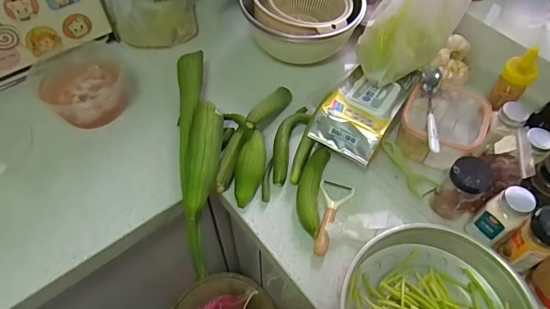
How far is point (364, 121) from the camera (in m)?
0.671
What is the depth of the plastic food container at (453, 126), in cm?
71.4
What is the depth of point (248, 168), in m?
0.658
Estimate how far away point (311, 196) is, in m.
0.655
